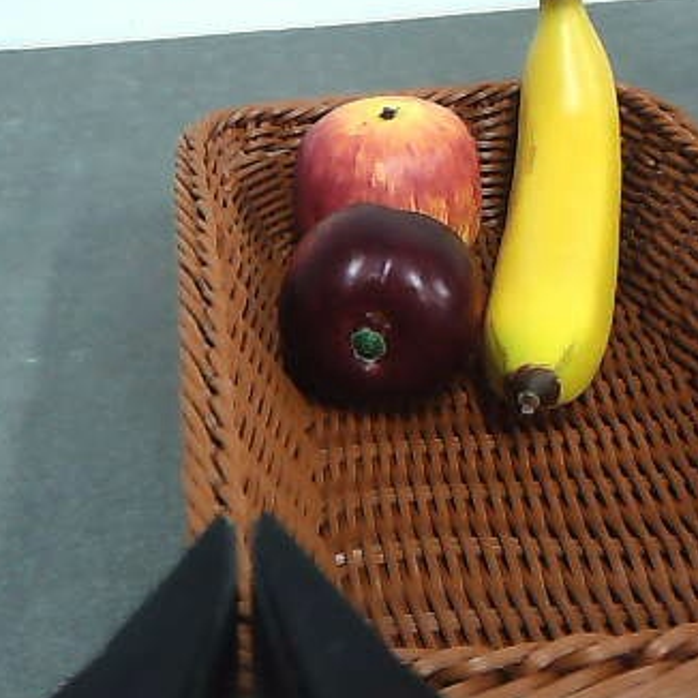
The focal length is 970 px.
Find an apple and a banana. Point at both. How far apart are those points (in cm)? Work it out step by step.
Apple: at (388, 159), depth ≈ 33.1 cm
Banana: at (559, 183), depth ≈ 34.1 cm
Difference in the image plane ≈ 6.1 cm
Depth difference = 34.1 - 33.1 = 1.0 cm
Total distance = √(difference in the image plane² + depth difference²) = √(6.1² + 1.0²) = 6.2 cm
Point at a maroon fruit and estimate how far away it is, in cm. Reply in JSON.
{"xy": [380, 302], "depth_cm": 29.0}
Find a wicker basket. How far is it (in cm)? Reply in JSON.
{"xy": [660, 656], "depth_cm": 18.2}
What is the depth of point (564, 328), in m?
0.287
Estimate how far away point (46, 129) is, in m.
0.570
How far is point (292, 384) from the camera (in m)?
0.315
